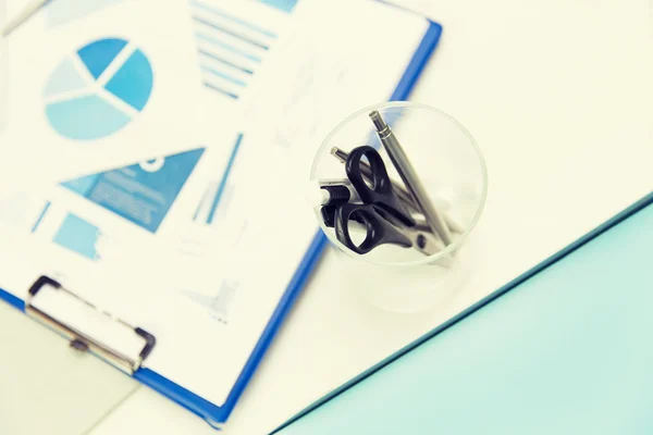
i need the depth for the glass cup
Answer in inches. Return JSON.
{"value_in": 18.4}
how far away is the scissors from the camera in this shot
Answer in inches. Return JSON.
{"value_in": 16.4}
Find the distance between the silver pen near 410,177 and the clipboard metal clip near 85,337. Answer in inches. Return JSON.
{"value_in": 8.4}
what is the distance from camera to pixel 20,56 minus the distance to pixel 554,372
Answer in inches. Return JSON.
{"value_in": 8.4}
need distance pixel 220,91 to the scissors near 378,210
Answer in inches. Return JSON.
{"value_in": 6.2}
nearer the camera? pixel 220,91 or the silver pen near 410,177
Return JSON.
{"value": "silver pen near 410,177"}
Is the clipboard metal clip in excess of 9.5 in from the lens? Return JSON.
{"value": true}
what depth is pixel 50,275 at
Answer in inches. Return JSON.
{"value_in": 19.2}
